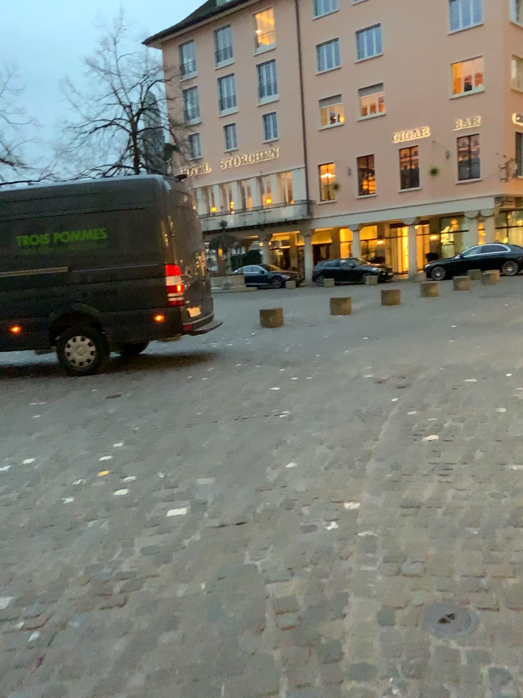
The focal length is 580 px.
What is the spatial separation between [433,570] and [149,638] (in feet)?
3.86

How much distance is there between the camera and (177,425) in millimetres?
4996

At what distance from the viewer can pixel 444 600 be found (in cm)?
220

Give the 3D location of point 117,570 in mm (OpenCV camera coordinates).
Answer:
(-660, 1052, 2662)

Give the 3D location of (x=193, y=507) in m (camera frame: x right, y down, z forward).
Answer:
(-0.38, 0.95, 3.30)

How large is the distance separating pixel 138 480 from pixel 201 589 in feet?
4.84

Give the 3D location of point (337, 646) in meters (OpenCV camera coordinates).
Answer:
(0.27, 1.05, 1.99)

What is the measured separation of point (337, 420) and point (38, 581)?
108 inches

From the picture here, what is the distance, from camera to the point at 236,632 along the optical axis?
6.95 ft

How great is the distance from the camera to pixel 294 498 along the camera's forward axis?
3.29 meters

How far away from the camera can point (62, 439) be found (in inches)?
191

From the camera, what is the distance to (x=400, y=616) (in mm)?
2131

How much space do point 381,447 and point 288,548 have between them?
5.01 ft

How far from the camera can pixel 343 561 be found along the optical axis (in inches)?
100

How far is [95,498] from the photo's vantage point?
3545 mm

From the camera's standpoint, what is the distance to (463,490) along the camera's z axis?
10.5ft

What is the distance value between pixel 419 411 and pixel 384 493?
5.56 feet
